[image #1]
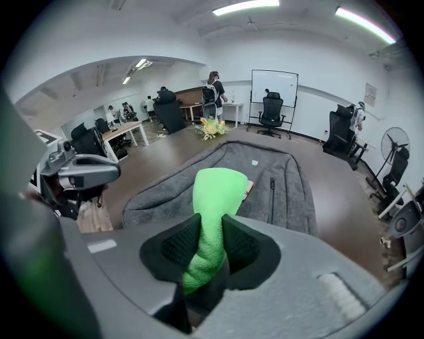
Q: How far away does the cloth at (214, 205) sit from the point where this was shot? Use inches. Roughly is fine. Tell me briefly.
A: Estimated at 4 inches.
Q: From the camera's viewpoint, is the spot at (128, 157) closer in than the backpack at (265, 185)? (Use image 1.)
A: no
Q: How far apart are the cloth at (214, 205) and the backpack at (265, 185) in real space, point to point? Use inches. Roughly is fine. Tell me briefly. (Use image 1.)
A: Just about 7 inches.
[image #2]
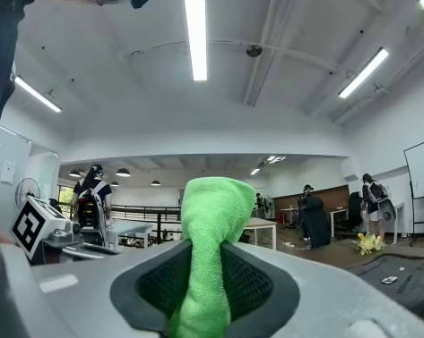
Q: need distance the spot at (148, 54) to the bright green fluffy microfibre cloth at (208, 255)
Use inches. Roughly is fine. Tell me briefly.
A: Straight line: 115 inches.
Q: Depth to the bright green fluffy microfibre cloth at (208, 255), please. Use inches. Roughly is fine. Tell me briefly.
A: Around 3 inches.
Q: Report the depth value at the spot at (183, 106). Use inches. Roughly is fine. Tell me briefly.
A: It's 114 inches away.
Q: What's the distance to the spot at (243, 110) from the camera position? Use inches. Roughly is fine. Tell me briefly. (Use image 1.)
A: About 118 inches from the camera.
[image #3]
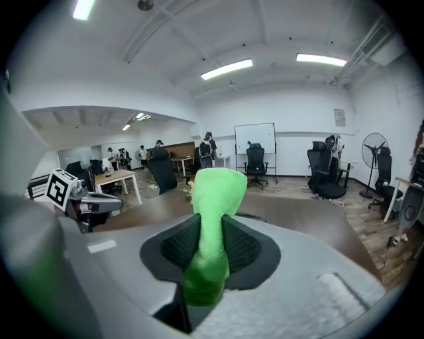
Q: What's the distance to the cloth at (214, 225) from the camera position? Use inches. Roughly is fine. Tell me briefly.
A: 4 inches or so.
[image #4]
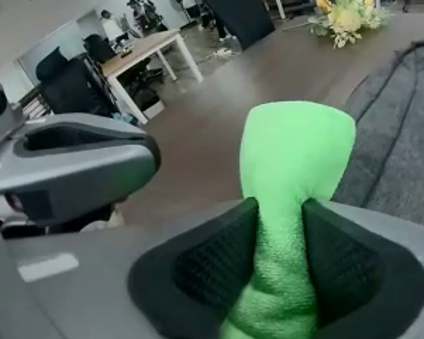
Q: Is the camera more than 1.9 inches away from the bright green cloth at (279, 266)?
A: yes
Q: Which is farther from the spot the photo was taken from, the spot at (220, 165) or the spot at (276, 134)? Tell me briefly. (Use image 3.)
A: The spot at (220, 165), it's more distant.
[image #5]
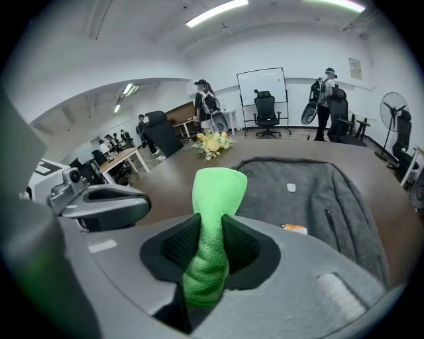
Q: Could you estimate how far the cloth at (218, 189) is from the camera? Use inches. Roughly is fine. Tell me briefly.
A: About 4 inches.
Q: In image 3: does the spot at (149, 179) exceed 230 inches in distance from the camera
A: no
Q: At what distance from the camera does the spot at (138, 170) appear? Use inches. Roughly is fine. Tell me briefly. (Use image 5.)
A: Maybe 102 inches.
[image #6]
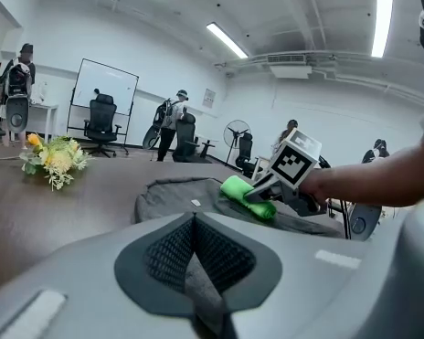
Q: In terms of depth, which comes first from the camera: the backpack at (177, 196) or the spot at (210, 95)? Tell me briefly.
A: The backpack at (177, 196) is closer.
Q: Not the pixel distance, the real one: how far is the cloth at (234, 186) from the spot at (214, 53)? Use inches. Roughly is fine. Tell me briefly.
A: Somewhere around 163 inches.
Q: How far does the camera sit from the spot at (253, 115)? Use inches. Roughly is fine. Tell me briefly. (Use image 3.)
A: The spot at (253, 115) sits about 113 inches away.
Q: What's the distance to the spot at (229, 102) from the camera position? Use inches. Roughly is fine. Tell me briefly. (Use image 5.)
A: About 114 inches.
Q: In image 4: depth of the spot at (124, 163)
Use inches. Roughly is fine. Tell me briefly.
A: Depth: 5 inches.
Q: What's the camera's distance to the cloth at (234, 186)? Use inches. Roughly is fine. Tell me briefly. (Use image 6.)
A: The depth is 14 inches.
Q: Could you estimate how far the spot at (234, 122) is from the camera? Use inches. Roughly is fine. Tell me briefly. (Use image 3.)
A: Estimated at 126 inches.
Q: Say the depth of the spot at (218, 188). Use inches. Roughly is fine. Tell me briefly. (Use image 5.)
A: Somewhere near 4 inches.
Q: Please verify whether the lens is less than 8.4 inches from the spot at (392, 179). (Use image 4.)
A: yes
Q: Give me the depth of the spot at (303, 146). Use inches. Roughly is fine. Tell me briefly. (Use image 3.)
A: The spot at (303, 146) sits about 93 inches away.
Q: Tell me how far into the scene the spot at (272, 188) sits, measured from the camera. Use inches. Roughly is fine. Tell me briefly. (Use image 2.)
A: Depth: 213 inches.
